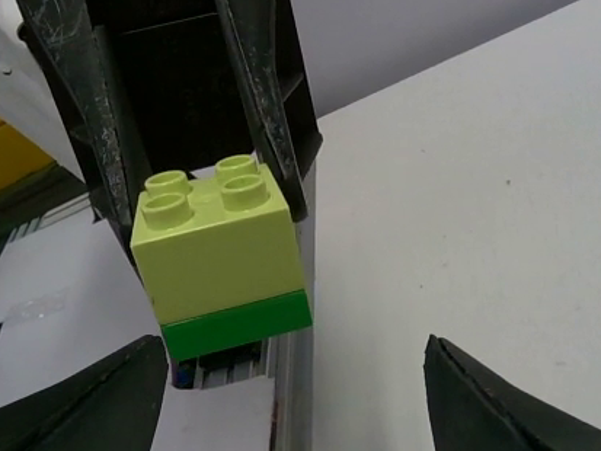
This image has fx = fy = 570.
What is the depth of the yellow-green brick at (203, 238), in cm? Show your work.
Real size ≈ 3.1 cm
Endpoints: (133, 256), (290, 216)
Apparent size = sqrt((290 - 133)^2 + (256 - 216)^2) = 162 px
Depth = focal length * real size / apparent size = 570 * 3.1 / 162 = 10.9 cm
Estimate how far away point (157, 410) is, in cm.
14.4
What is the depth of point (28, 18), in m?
0.154
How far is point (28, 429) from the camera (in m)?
0.085
